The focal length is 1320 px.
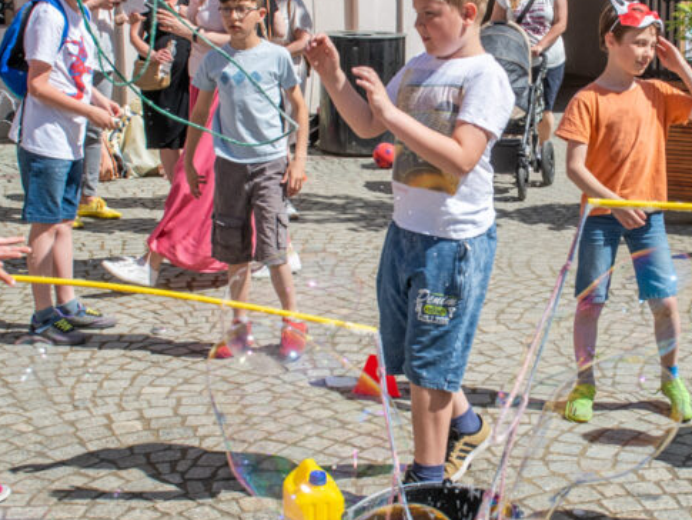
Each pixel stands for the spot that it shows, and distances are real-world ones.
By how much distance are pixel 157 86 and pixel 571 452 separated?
4219 mm

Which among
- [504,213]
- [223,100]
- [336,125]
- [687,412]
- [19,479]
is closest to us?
[19,479]

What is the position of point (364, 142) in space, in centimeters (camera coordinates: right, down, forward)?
(17, -105, 1188)

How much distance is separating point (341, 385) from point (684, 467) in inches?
50.0

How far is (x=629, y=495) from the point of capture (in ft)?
14.2

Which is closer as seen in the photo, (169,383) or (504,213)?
(169,383)

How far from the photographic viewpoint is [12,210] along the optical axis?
933 centimetres

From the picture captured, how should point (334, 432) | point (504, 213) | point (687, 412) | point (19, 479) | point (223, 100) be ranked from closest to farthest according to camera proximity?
point (19, 479) → point (334, 432) → point (687, 412) → point (223, 100) → point (504, 213)

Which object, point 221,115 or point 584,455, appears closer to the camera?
point 584,455

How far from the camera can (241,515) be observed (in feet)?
14.0

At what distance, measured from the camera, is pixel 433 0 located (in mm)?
3719

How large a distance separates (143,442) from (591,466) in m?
1.64

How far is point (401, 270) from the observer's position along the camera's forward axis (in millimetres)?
3935

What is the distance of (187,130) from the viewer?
7729mm

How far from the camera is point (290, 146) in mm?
6436

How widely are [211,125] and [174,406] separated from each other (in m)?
1.47

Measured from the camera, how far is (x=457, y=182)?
379 cm

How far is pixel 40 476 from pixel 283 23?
4420 mm

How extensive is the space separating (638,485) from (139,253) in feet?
14.1

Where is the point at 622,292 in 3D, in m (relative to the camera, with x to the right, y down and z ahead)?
(0.94, 0.11, 4.43)

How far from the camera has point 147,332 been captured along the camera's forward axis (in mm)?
6390

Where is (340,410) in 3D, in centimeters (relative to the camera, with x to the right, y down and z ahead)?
(-2, 47, 415)

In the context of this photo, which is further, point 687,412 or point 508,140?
point 508,140
